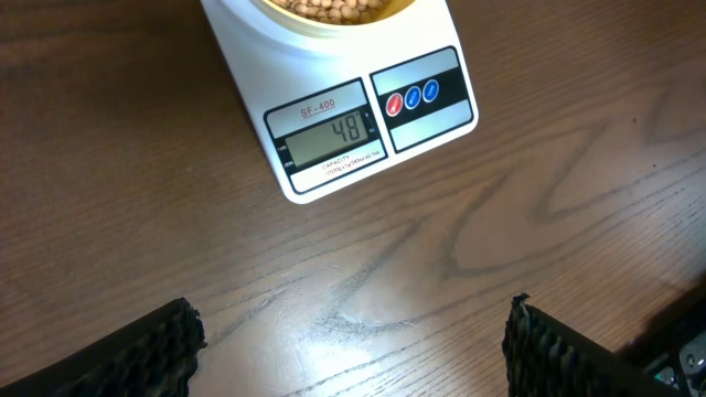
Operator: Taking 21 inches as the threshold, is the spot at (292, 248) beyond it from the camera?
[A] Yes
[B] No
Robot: [B]
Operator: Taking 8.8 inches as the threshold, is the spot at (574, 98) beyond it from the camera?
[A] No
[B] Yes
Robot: [B]
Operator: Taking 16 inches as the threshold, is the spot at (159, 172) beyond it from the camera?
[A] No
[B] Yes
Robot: [A]
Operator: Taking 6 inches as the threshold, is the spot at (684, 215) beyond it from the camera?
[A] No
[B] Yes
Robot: [B]
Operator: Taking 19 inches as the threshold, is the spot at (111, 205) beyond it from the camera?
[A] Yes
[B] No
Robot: [B]
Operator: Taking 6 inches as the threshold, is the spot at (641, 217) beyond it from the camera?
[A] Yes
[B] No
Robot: [A]
